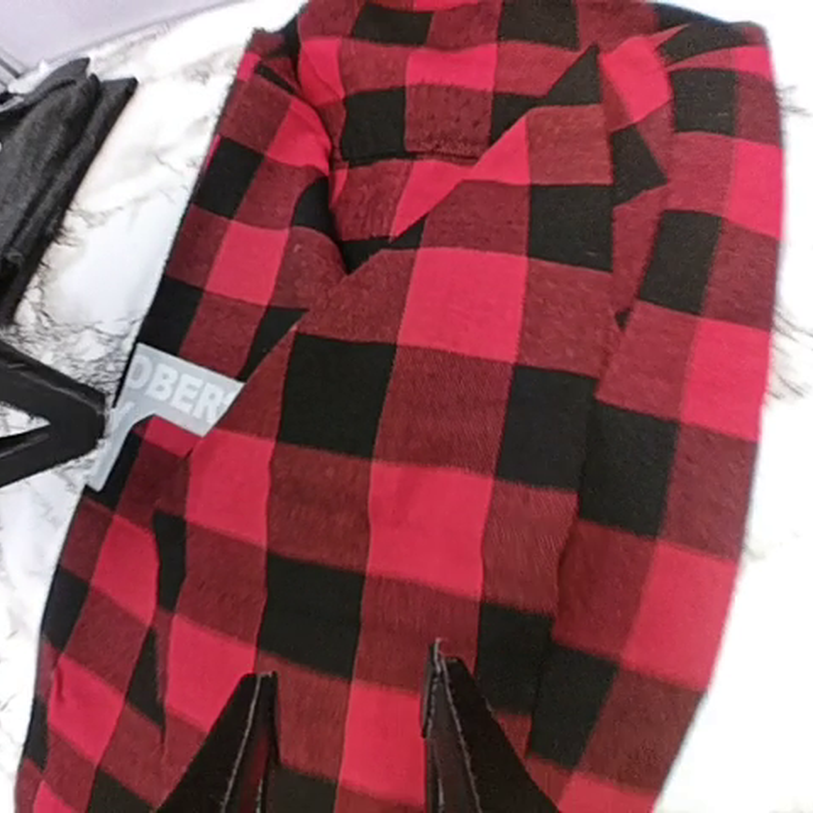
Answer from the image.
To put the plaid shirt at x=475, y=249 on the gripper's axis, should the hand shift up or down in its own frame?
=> Up
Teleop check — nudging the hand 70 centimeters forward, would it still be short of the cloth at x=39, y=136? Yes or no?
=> No
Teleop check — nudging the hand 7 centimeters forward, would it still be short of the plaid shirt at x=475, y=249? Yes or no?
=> Yes
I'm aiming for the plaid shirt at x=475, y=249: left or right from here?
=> Right
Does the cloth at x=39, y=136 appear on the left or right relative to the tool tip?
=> Left
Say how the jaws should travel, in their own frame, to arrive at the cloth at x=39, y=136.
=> 21.1 centimeters to the left; 10.4 centimeters up; 35.1 centimeters forward
